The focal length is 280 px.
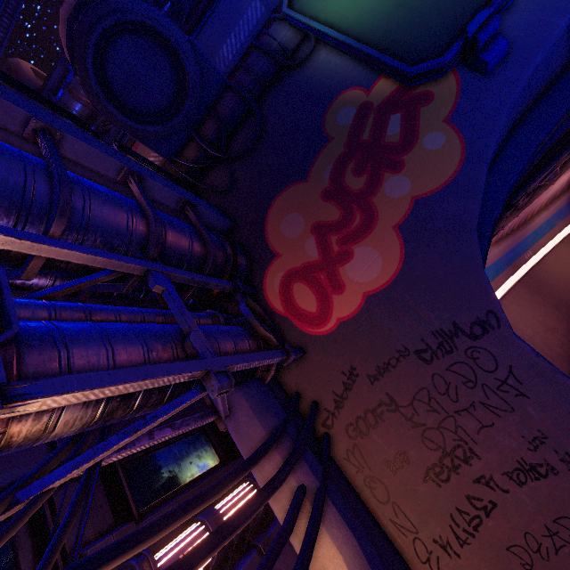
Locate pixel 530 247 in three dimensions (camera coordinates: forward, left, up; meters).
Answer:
(31.42, -27.05, 4.17)

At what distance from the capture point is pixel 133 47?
20.5 feet

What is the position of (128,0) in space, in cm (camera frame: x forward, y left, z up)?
(568, 311, 567)

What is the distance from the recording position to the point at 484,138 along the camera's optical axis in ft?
19.9

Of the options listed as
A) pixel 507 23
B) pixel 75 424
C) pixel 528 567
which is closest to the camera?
pixel 75 424

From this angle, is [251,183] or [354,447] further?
[251,183]

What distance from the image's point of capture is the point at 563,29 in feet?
18.8

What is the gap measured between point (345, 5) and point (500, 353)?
9.09m

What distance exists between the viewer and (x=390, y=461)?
19.6 feet

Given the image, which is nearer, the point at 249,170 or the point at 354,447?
the point at 354,447

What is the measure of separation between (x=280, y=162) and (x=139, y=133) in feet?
12.2

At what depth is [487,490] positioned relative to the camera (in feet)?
17.1

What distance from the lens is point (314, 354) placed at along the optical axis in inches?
278

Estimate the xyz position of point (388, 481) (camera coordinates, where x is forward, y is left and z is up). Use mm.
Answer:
(5945, -2164, -4097)

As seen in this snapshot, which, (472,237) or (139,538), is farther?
(472,237)

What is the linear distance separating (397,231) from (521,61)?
164 inches

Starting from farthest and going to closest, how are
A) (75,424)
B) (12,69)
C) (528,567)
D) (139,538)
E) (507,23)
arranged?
(12,69) > (507,23) > (528,567) > (75,424) > (139,538)

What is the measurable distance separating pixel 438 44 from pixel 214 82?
20.8ft

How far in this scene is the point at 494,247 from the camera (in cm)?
2448

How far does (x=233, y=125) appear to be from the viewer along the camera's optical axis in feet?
30.5

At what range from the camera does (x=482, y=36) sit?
563 centimetres

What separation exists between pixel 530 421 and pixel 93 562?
655cm

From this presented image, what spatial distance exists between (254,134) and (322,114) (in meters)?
2.27
